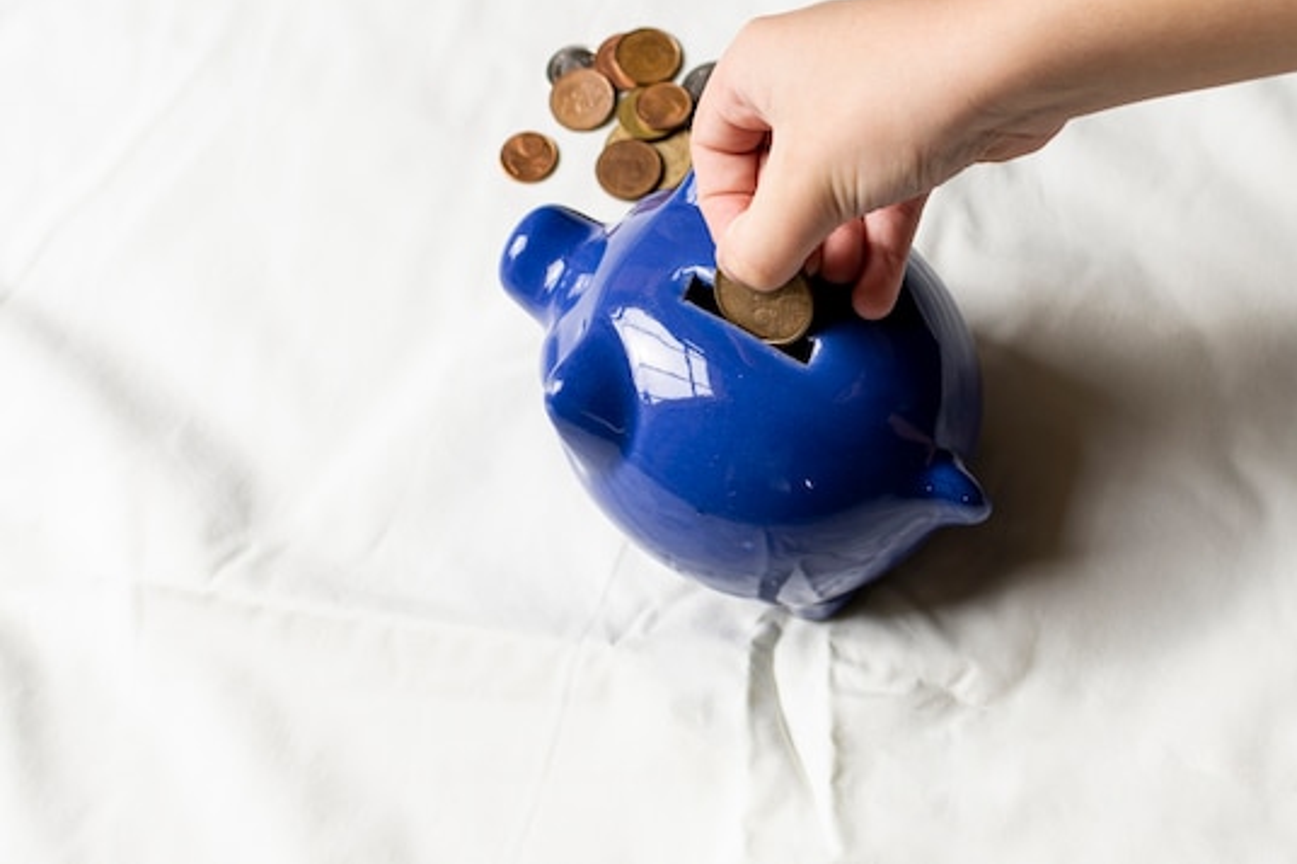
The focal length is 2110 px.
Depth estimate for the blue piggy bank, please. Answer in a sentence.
It's about 49.4 cm away.
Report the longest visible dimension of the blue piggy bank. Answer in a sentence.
It comes to about 12.8 cm.
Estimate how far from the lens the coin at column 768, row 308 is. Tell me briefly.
49.5 cm, roughly.
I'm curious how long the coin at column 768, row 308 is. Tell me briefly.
Probably 2.3 cm.
